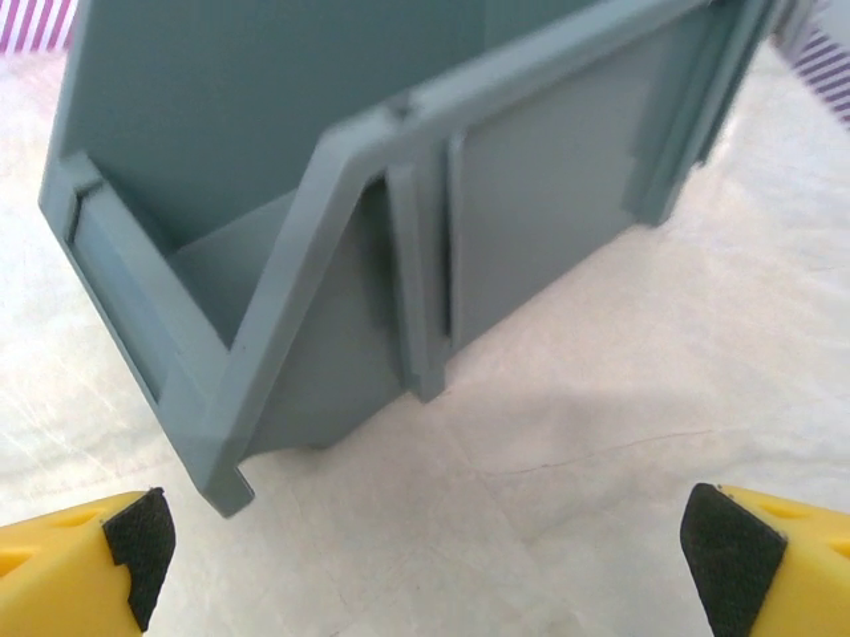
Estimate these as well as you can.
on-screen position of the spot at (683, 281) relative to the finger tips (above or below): Above.
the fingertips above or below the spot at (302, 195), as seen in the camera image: Below.
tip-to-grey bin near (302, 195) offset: 2.5 centimetres left; 4.9 centimetres up; 3.5 centimetres forward.
